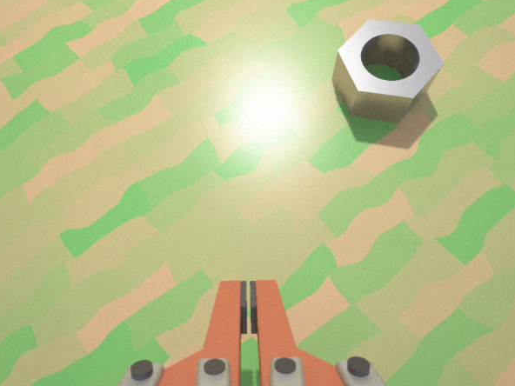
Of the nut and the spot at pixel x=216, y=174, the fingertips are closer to the spot at pixel x=216, y=174.
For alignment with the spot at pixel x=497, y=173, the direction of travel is right.
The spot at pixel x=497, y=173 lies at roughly one hundred sixty-seven millimetres from the camera.
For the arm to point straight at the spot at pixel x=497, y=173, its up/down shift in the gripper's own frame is thirty millimetres up.
